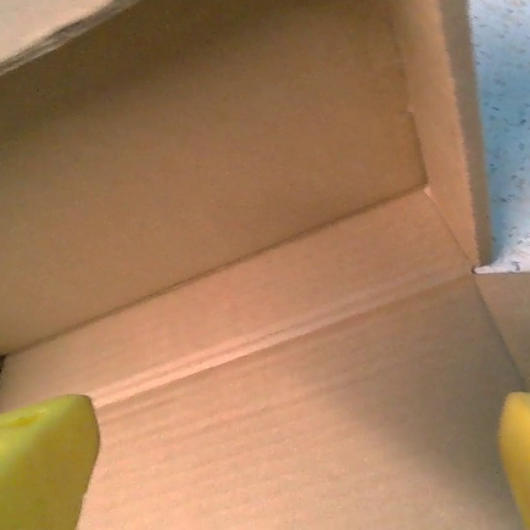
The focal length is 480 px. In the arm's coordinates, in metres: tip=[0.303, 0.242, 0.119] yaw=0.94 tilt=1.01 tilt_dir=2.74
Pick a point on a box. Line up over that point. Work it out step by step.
Box: at (204, 189)
Spot straight below the gripper: (394, 461)
Offset right in the image ~ -0.057 m
Offset up in the image ~ 0.100 m
Image right, in the arm's axes = (cos(yaw), sin(yaw)) = (cos(0.94), sin(0.94)) = (0.590, 0.808)
Image up, in the arm's axes = (-sin(yaw), cos(yaw)) = (-0.808, 0.590)
Move = offset right * image right + offset up * image up = -0.057 * (0.590, 0.808) + 0.100 * (-0.808, 0.590) = (-0.114, 0.013) m
Target = tip + move = (0.303, 0.242) + (-0.114, 0.013) = (0.189, 0.255) m
Length of the move = sqrt((-0.114)**2 + 0.013**2) = 0.115 m
Lined up to begin with (within 0.02 m)? 0.115 >= 0.02, so no
